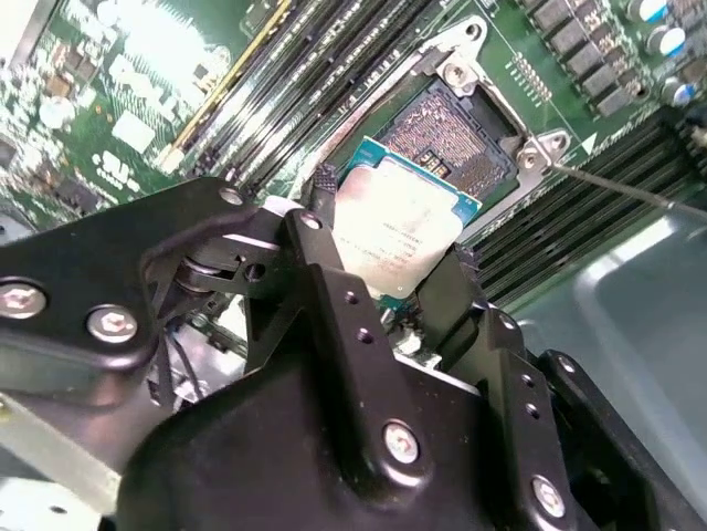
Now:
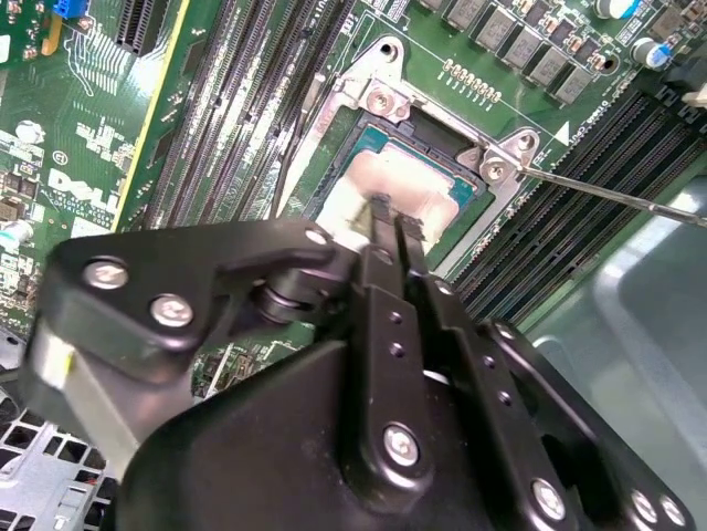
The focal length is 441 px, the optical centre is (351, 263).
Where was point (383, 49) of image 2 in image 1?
[468, 28]
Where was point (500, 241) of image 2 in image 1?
[511, 226]
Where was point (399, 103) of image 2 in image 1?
[470, 79]
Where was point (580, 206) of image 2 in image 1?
[585, 209]
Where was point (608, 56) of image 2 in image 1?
[642, 86]
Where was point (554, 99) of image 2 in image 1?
[591, 110]
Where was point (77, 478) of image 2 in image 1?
hidden
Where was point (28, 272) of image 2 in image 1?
[53, 157]
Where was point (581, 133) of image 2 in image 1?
[603, 146]
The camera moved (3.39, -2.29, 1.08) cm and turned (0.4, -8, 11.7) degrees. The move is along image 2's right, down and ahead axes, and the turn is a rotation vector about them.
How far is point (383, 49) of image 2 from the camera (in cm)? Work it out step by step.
In image 1: (468, 28)
Lens distortion: small
Corrected for the turn = (468, 28) rotated by (-0.4, 8, -11.7) degrees = (483, -3)
Parallax in x = 483 − 383 = 100 px
Pixels from centre = 483 − 351 = 132 px
Depth = (focal length × move right − pixels from centre × move ahead) / parallax = (441 × 3.39 − 132 × 1.08) / 100 = (1494.99 − 142.56) / 100 = 1352.43 / 100 = 13.5 cm
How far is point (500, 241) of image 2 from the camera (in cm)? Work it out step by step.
In image 1: (511, 226)
Lens distortion: small
Corrected for the turn = (511, 226) rotated by (-0.4, 8, -11.7) degrees = (573, 187)
Parallax in x = 573 − 500 = 73 px
Pixels from centre = 573 − 351 = 222 px
Depth = (focal length × move right − pixels from centre × move ahead) / parallax = (441 × 3.39 − 222 × 1.08) / 73 = (1494.99 − 239.76) / 73 = 1255.23 / 73 = 17.2 cm
